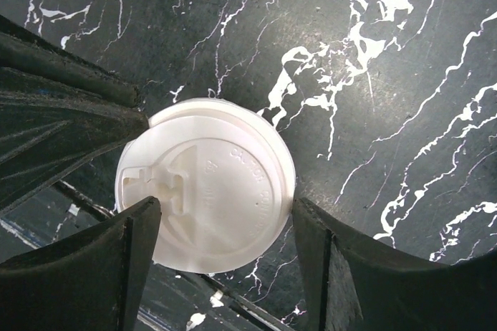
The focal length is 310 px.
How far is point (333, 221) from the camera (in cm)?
11.0
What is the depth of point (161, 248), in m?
0.156
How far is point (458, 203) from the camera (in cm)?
25.1
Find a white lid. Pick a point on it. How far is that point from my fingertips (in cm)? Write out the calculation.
Where the fingertips would meet: pixel (224, 204), depth ~ 14.9 cm
White lid: pixel (212, 186), depth ~ 14.5 cm
Forward = object depth - fingertip depth = 14.5 - 14.9 = -0.4 cm
Right of the fingertips ~ -0.5 cm
Down from the fingertips ~ -0.9 cm
Straight-line distance = sqrt(forward**2 + right**2 + down**2) = sqrt((-0.4)**2 + (-0.5)**2 + (-0.9)**2) = 1.1 cm
